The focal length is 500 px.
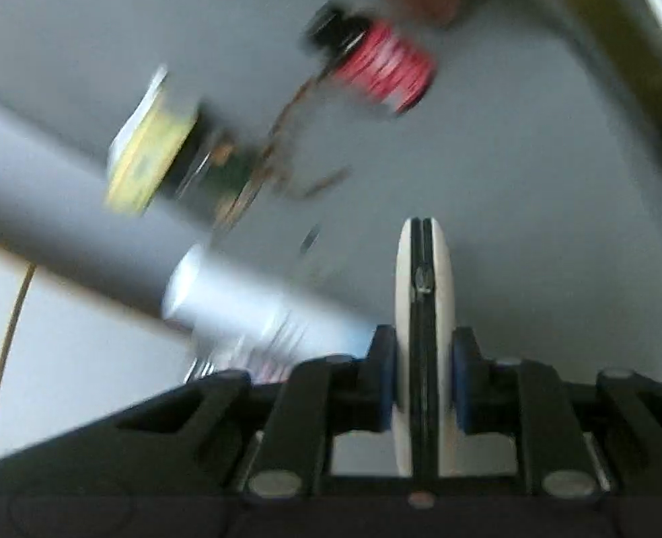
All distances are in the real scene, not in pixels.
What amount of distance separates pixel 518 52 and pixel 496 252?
0.528ft

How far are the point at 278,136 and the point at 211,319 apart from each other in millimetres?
395

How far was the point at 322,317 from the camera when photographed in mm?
269

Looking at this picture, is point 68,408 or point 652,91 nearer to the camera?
point 652,91

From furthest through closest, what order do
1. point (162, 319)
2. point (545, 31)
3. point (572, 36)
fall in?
point (162, 319)
point (545, 31)
point (572, 36)

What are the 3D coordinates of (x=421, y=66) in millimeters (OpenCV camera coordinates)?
(71, -166, 380)

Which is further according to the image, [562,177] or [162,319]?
[162,319]

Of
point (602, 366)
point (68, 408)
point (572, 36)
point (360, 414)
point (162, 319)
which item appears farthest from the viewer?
point (162, 319)

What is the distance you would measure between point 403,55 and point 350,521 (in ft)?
1.22

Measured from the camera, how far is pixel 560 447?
0.06 metres

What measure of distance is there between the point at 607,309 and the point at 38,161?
0.75m

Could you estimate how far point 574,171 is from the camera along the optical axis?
0.24m

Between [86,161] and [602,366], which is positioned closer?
[602,366]

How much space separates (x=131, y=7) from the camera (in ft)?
1.51

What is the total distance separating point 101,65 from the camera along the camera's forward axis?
1.745ft

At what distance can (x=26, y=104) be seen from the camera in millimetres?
593

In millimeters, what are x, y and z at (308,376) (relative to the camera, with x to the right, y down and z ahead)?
(-4, 20, 90)

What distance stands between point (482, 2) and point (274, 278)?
33.8cm

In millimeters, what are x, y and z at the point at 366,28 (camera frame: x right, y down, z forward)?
(22, -181, 344)

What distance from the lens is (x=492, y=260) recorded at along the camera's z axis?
0.907 ft

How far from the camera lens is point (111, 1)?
17.85 inches

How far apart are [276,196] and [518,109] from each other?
0.35 metres

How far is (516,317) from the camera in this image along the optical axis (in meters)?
0.25
